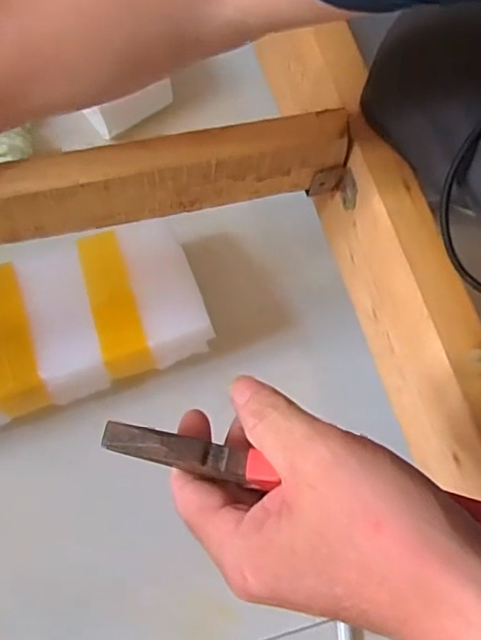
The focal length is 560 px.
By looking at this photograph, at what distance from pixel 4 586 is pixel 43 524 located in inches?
2.84

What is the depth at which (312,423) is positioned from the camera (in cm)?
22.5

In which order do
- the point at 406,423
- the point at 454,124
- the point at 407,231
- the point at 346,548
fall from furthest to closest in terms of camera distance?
the point at 406,423 > the point at 407,231 > the point at 454,124 > the point at 346,548

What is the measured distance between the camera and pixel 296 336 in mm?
708

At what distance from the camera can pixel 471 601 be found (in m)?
0.187

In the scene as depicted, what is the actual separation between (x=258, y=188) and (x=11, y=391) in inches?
12.43

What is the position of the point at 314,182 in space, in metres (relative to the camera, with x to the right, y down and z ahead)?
(0.066, -0.124, 0.520)

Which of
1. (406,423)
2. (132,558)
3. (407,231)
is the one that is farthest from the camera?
(132,558)

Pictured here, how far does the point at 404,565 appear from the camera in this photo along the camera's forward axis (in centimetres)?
19.5

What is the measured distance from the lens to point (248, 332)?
0.702 meters

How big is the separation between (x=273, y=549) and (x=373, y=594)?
0.038m

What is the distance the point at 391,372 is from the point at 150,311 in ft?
0.815

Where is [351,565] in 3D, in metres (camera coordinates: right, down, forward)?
(0.039, 0.088, 0.202)

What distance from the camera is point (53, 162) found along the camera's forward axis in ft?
1.384

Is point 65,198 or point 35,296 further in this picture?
point 35,296

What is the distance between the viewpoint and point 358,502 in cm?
20.3

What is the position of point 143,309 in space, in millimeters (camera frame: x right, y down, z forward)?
(-104, -11, 593)

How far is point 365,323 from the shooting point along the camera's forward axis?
554 millimetres

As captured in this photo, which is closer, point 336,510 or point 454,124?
point 336,510

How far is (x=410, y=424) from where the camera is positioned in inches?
20.11

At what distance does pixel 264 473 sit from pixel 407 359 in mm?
285

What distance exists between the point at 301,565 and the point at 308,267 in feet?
1.817

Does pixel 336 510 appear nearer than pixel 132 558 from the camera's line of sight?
Yes
